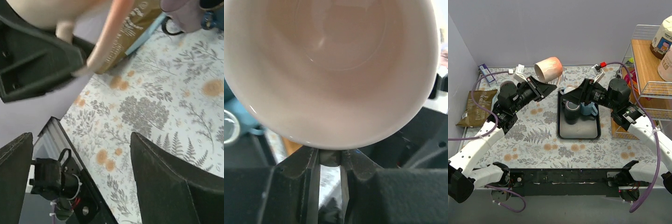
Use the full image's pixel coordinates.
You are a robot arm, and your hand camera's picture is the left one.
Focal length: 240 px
Gripper needs to go left or right to reach the dark blue mug at pixel (220, 3)?
A. right
B. left
Answer: A
how much further forward from the gripper tips to the dark blue mug at pixel (220, 3)
A. 67.0cm
B. 34.2cm
Answer: B
